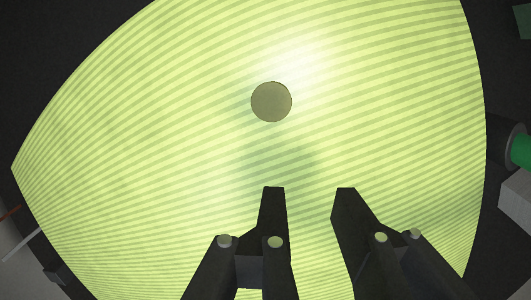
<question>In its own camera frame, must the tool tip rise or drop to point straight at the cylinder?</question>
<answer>up</answer>
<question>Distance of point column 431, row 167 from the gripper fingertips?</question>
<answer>25.4 centimeters</answer>
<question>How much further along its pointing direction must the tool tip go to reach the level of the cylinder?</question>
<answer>11.8 centimeters</answer>
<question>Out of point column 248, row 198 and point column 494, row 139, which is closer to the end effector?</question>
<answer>point column 248, row 198</answer>
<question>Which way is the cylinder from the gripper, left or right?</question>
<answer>left</answer>
